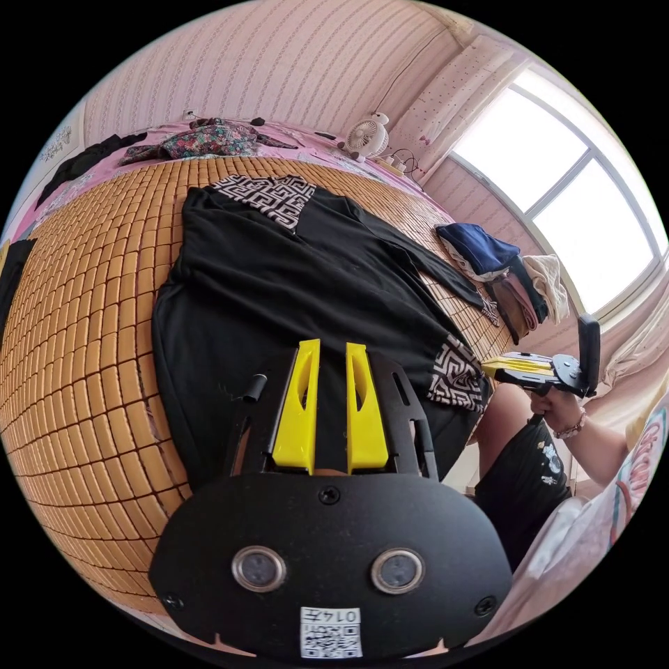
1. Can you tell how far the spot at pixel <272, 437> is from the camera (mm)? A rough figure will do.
65 mm.
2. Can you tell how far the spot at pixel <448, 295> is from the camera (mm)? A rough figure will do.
387 mm.
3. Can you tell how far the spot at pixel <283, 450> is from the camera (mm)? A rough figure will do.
62 mm.
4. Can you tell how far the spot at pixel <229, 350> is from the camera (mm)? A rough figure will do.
156 mm.
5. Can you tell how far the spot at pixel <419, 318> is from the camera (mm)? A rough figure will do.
258 mm.
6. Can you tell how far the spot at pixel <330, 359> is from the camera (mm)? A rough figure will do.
195 mm.
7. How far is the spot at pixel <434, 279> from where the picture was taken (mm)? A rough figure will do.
381 mm.
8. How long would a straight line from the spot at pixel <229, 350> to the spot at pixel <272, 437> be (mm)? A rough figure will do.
119 mm.
